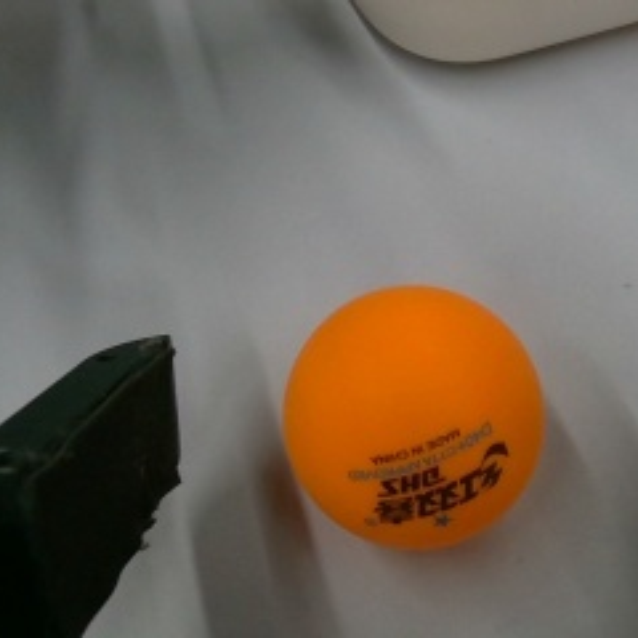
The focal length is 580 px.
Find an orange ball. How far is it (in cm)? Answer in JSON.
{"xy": [410, 394], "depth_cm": 7.4}
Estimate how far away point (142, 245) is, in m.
0.138
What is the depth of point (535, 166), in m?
0.145
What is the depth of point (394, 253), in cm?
13.3
